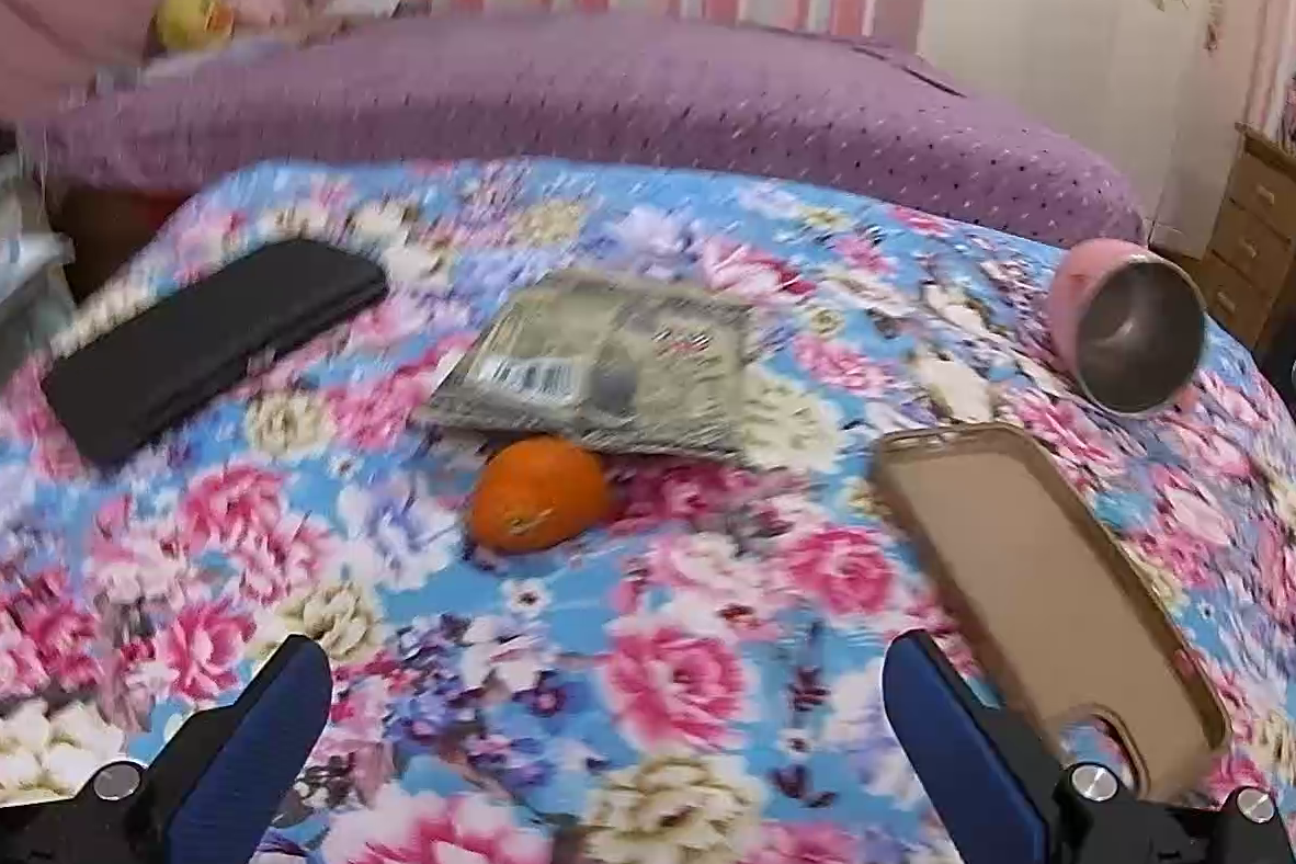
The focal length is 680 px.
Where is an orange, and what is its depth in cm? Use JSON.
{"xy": [541, 492], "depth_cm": 18.1}
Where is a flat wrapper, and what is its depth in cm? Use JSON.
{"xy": [604, 377], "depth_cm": 21.5}
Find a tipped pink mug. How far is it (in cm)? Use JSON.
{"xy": [1127, 342], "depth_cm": 26.7}
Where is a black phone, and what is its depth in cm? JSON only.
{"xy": [215, 348], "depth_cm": 23.0}
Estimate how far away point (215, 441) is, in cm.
20.6
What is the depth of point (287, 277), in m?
0.270
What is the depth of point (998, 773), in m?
0.068
